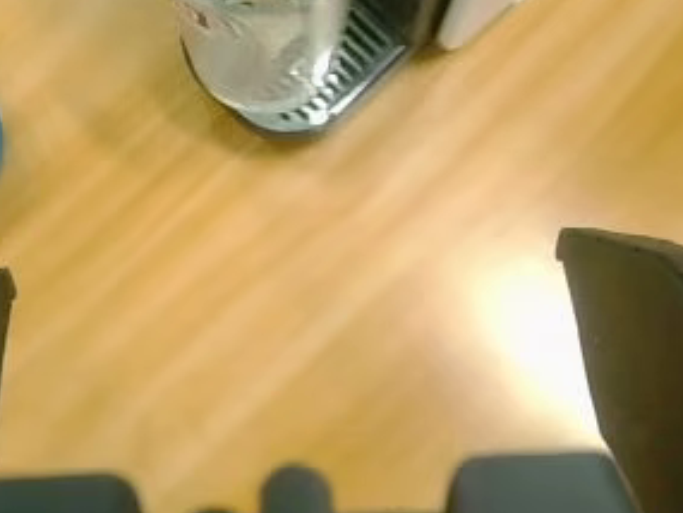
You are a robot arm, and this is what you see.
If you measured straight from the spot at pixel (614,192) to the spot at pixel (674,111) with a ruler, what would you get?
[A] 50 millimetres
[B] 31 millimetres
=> [A] 50 millimetres
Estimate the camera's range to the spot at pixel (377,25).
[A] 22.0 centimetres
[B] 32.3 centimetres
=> [B] 32.3 centimetres
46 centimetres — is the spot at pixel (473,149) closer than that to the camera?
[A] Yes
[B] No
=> [A] Yes
